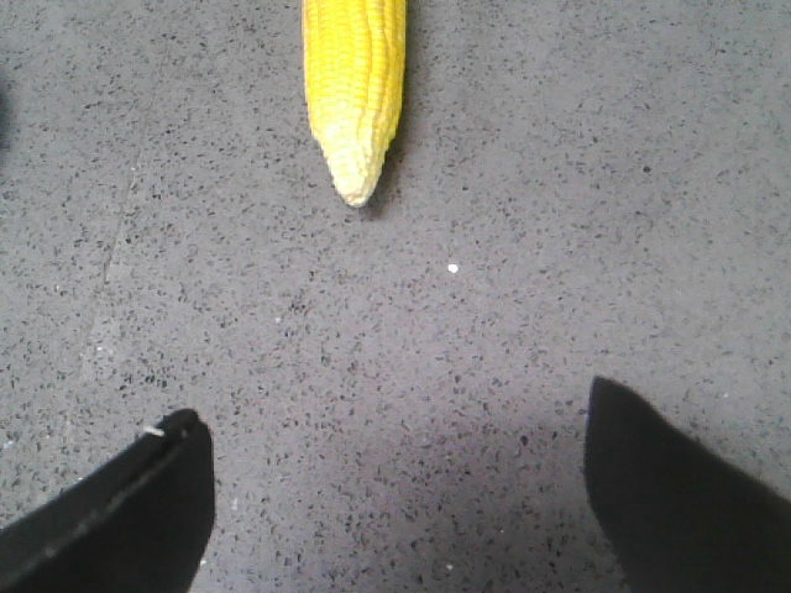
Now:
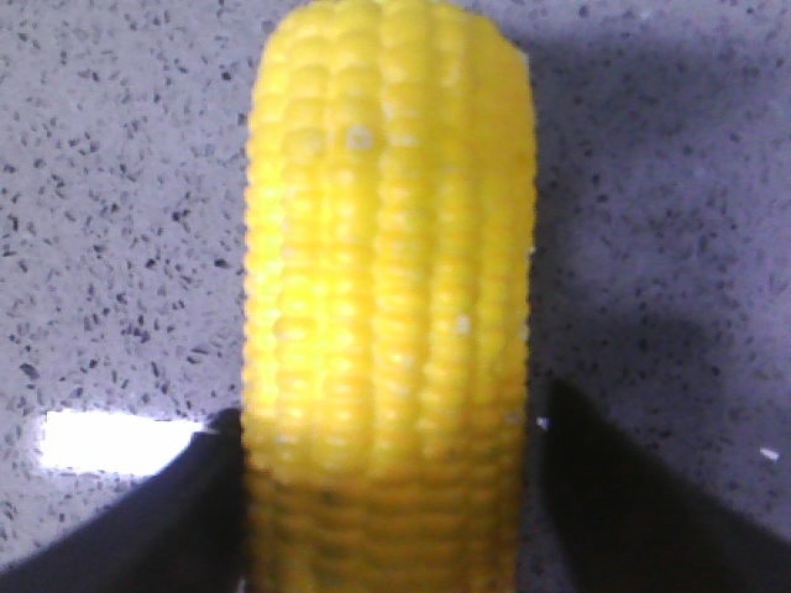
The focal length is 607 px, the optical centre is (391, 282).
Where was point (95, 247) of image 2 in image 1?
[235, 5]
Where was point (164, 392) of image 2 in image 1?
[262, 46]
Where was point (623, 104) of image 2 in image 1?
out of view
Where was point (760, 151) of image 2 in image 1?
out of view
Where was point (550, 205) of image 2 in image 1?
out of view
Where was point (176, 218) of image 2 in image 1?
out of view
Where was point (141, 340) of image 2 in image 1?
[253, 31]
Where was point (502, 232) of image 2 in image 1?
out of view
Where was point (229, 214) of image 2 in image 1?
out of view
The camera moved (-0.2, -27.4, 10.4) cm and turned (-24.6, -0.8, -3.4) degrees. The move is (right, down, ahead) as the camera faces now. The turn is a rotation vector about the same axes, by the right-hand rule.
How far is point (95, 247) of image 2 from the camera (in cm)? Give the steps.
Match in image 1: (235, 5)
Lens distortion: small
Without the rotation = (235, 5) rotated by (24.6, 0.8, 3.4) degrees = (218, -431)
Parallax in y = -431 - 247 = -678 px
Pixels from centre = -431 - 282 = -713 px
Depth = (focal length * move down - pixels from centre * move ahead) / parallax = (607 * (-27.4) - (-713) * 10.4) / (-678) = (-16631.8 - (-7415.2)) / (-678) = -9216.6 / (-678) = 13.6 cm
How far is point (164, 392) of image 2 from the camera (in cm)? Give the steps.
Match in image 1: (262, 46)
Lens distortion: small
Without the rotation = (262, 46) rotated by (24.6, 0.8, 3.4) degrees = (257, -352)
Parallax in y = -352 - 392 = -744 px
Pixels from centre = -352 - 282 = -634 px
Depth = (focal length * move down - pixels from centre * move ahead) / parallax = (607 * (-27.4) - (-634) * 10.4) / (-744) = (-16631.8 - (-6593.6)) / (-744) = -10038.2 / (-744) = 13.5 cm
